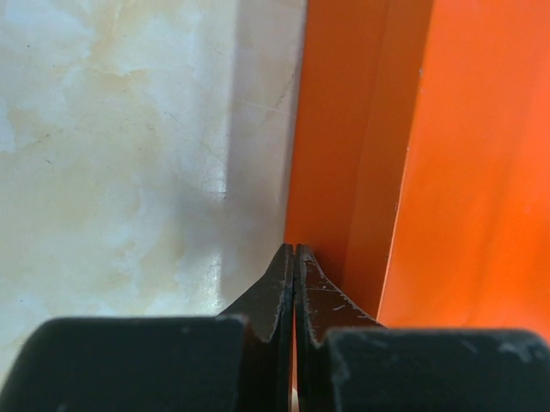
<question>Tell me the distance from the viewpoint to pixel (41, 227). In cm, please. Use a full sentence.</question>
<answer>Pixel (41, 227) has a depth from the camera of 12 centimetres.</answer>
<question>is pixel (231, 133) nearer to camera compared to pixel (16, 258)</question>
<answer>Nope.</answer>
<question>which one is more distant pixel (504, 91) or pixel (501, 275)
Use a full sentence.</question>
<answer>Of pixel (504, 91) and pixel (501, 275), the one sitting further away is pixel (501, 275).</answer>
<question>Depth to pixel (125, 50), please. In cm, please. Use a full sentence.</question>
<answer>Seen from the camera, pixel (125, 50) lies at a depth of 12 centimetres.</answer>
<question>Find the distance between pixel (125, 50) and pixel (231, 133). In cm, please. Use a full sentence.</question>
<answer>Measured in 3D, the distance from pixel (125, 50) to pixel (231, 133) is 5 centimetres.</answer>
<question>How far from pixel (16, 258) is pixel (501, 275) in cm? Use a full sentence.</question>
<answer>The real-world distance between pixel (501, 275) and pixel (16, 258) is approximately 18 centimetres.</answer>
